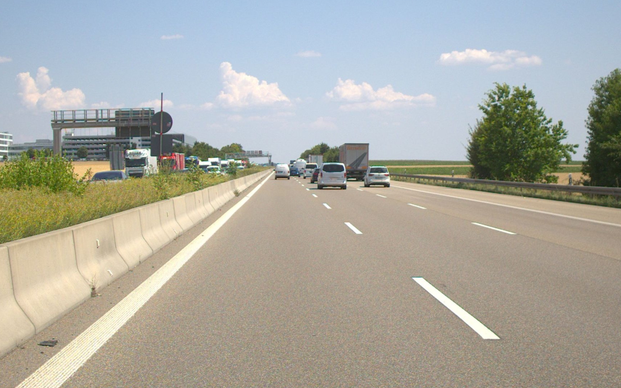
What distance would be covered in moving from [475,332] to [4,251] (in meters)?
4.41

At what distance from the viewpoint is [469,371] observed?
31.1ft

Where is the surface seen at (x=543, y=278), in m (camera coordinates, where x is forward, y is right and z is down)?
(17.49, 3.29, 1.19)

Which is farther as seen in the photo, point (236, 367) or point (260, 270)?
point (260, 270)

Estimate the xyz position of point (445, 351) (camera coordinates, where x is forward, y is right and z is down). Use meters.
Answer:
(10.57, 1.15, 1.33)

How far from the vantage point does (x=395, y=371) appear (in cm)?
931

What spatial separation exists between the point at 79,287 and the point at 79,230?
43.4 inches

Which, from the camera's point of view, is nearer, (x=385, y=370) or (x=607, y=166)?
(x=385, y=370)

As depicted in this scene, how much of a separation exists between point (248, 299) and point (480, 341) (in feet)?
13.5

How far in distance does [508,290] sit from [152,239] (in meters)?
7.64

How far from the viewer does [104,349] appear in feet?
34.2

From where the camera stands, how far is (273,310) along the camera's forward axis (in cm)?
1354

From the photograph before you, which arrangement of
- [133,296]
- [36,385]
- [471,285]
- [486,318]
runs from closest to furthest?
[36,385] < [486,318] < [133,296] < [471,285]

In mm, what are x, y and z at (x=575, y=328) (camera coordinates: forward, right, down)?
(12079, 2585, 1304)

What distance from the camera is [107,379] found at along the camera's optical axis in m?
9.01

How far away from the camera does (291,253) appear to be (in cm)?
2222

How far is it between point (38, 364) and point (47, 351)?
2.11 feet

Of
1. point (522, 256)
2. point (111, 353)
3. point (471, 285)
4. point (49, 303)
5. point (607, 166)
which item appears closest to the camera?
point (111, 353)

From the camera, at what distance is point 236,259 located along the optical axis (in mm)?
20580

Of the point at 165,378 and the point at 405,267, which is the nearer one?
the point at 165,378

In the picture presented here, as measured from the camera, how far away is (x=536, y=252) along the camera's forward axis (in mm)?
22878

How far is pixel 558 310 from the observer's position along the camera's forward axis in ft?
44.7

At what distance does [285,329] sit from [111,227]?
5.74 meters
